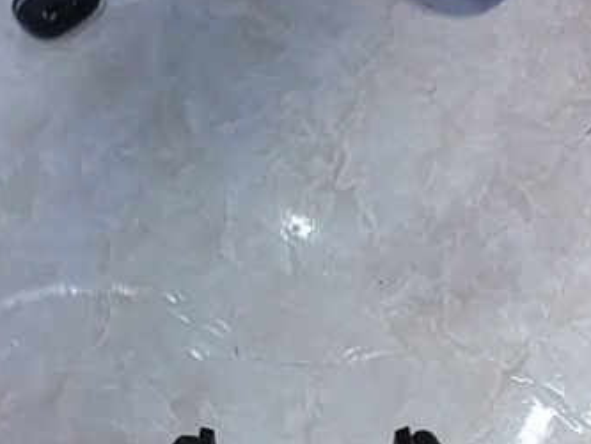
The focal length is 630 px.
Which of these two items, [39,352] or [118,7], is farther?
[118,7]

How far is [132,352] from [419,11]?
0.282 metres

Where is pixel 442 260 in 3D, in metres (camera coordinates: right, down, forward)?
(0.073, 0.020, 0.305)

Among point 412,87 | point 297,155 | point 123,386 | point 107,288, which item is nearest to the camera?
point 123,386

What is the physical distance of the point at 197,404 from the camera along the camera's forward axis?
0.258m

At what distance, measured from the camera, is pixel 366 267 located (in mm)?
298

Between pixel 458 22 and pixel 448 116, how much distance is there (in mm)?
86

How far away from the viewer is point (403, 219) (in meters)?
0.314

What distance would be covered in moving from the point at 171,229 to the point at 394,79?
162 mm

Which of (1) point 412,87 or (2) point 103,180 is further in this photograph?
(1) point 412,87

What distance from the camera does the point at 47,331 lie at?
0.868 ft

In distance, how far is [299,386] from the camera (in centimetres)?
26.6

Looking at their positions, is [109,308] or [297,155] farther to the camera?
[297,155]

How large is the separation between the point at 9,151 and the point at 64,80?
0.055 metres

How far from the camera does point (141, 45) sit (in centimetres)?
35.5

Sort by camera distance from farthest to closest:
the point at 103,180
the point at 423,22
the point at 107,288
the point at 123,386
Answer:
the point at 423,22 > the point at 103,180 > the point at 107,288 > the point at 123,386

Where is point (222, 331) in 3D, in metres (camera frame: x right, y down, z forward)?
(-0.032, 0.049, 0.275)

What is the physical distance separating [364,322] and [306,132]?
11.0 centimetres

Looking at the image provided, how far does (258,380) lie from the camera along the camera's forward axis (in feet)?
0.871

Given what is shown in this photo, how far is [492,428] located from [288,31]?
0.837 feet

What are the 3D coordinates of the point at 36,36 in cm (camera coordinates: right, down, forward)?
(-15.9, -11.0, 35.0)

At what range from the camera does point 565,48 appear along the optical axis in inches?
15.62

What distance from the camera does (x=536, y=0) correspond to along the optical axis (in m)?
0.420
